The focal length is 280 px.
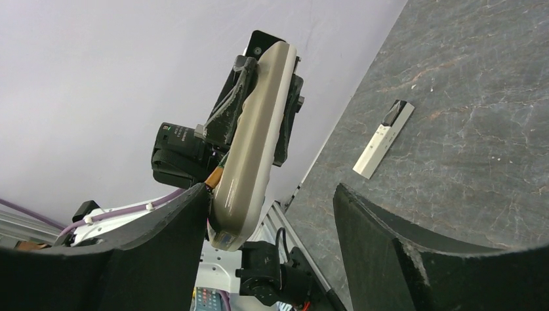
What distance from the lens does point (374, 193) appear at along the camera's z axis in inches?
19.45

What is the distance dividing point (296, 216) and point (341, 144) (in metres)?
0.201

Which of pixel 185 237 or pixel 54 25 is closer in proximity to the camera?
pixel 185 237

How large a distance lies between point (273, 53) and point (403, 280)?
0.485 feet

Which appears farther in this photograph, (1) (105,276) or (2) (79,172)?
(2) (79,172)

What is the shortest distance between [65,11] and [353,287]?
0.731 metres

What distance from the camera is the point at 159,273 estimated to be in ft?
0.274

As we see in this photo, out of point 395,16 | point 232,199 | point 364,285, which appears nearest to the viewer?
point 364,285

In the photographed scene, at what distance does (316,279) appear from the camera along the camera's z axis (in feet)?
1.681

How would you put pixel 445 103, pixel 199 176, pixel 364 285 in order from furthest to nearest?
pixel 445 103
pixel 199 176
pixel 364 285

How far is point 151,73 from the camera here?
64.0 cm

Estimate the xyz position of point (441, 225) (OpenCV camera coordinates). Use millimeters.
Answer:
(217, 91, 365)

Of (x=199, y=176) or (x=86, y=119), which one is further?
(x=86, y=119)

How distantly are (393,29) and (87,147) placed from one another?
30.13 inches

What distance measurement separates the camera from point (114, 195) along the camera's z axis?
2.268 feet

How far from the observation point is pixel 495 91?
1.255 feet

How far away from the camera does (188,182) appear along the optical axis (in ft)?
1.070

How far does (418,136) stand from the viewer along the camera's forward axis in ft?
1.521

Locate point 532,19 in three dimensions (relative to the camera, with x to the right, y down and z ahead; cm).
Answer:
(34.9, -18.4, 38.2)

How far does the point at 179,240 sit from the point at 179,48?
63.2 centimetres

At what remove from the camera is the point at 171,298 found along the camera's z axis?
3.71 inches

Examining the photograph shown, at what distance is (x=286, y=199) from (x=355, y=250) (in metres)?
0.689

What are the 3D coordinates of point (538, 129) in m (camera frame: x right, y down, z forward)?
(0.299, -0.029, 0.318)
